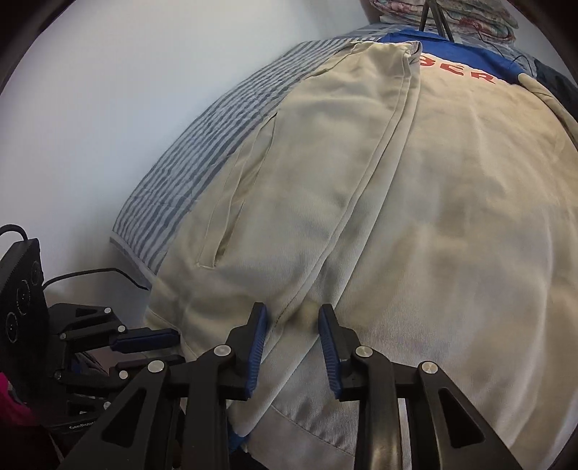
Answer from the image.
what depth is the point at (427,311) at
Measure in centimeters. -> 11.0 cm
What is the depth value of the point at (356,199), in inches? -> 5.4 in
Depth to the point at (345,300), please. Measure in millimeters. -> 126 mm
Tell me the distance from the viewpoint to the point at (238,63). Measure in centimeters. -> 39.3 cm
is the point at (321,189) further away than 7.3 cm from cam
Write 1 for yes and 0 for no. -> 1
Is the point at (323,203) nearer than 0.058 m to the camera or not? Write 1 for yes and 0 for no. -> 0
